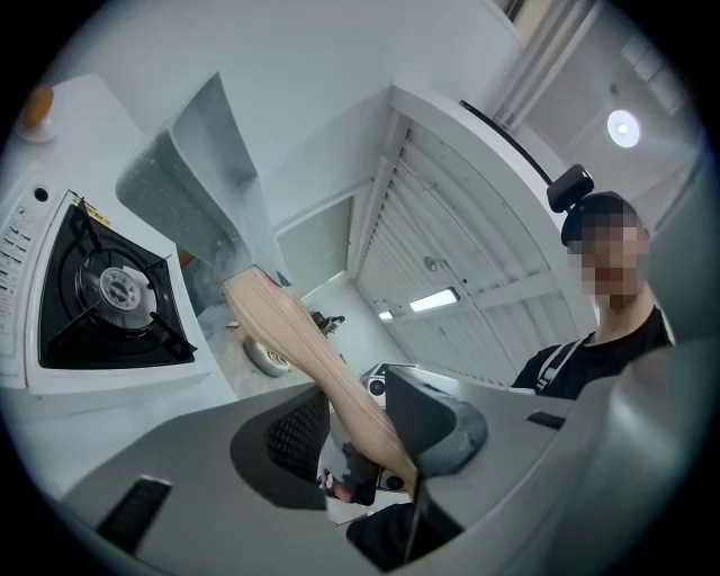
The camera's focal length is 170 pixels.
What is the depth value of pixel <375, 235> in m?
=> 3.21 m
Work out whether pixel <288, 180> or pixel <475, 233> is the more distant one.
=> pixel <475, 233>
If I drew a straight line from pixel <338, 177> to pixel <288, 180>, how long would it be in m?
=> 0.54 m
